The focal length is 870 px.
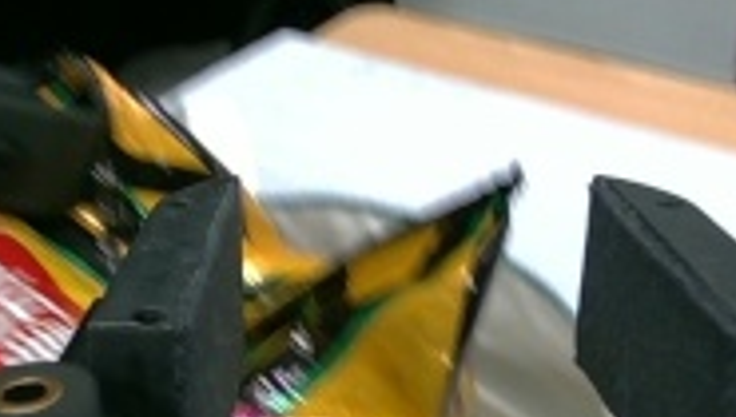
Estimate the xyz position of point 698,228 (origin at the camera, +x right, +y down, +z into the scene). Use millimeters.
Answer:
(34, 2, 90)

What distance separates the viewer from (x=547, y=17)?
161.6 centimetres

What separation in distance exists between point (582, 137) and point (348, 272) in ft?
0.967

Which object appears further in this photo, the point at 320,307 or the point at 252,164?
the point at 252,164

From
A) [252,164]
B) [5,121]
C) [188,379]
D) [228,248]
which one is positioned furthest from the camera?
[252,164]

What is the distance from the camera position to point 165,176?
187 millimetres

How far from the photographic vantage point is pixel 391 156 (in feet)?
1.456

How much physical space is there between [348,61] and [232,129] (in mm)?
96

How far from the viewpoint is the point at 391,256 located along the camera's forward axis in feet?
0.581

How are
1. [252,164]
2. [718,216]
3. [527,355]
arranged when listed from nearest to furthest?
[527,355], [718,216], [252,164]

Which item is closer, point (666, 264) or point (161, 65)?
point (666, 264)

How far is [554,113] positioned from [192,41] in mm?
1202

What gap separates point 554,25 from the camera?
1620 mm

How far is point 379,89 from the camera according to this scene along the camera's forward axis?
0.504 metres

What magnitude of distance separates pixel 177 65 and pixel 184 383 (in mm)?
1561

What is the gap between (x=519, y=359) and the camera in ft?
1.033

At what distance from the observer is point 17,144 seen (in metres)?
0.172

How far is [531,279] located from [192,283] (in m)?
0.288

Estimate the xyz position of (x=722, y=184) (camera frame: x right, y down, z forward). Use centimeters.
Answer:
(16.2, -1.1, 40.1)

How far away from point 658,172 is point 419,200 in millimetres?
114

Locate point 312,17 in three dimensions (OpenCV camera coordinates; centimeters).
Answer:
(-10.3, -35.2, 158.2)

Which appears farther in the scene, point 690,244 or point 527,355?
point 527,355

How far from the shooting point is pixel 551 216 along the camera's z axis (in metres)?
0.394
